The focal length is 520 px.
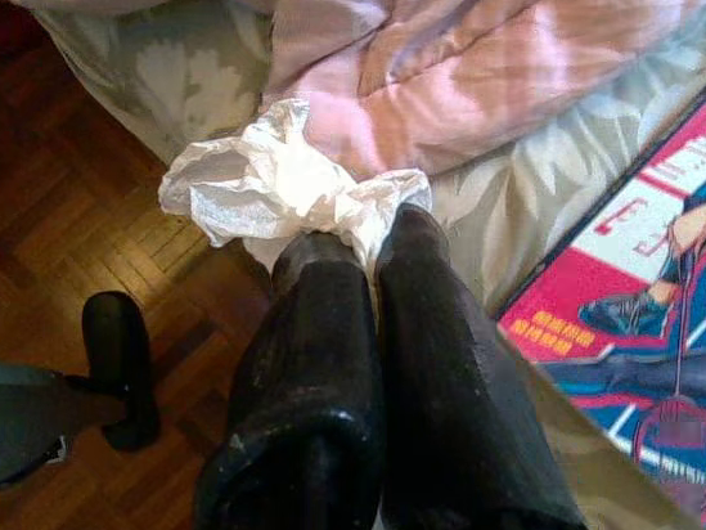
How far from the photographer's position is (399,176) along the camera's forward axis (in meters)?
0.112

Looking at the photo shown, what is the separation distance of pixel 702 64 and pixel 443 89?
0.125 meters

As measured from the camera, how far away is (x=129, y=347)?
0.661 metres

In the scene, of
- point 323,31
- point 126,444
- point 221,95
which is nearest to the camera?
point 323,31

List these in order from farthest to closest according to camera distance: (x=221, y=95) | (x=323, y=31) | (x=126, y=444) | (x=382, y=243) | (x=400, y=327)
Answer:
1. (x=126, y=444)
2. (x=221, y=95)
3. (x=323, y=31)
4. (x=382, y=243)
5. (x=400, y=327)

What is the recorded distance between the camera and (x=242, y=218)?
9.7 cm

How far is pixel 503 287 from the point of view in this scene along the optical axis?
0.233 meters

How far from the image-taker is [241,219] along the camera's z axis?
3.83 inches

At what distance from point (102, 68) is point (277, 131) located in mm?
236

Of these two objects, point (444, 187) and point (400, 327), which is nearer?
point (400, 327)

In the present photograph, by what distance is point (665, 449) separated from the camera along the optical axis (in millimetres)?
221

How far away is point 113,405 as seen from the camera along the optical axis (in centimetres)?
66.1

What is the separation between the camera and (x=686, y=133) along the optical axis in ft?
0.740

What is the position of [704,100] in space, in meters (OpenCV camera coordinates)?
(0.154, -0.072, 0.227)

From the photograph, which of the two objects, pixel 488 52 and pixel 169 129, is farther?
pixel 169 129

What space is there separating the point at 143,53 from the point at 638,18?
216mm

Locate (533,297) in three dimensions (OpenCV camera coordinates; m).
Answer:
(0.078, 0.014, 0.224)

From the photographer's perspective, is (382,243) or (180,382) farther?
(180,382)

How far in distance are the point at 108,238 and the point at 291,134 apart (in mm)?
653

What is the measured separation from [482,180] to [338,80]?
0.246 ft

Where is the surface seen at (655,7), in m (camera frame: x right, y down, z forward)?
(0.112, -0.096, 0.194)

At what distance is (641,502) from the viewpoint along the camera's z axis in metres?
0.245

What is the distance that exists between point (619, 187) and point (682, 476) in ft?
0.420
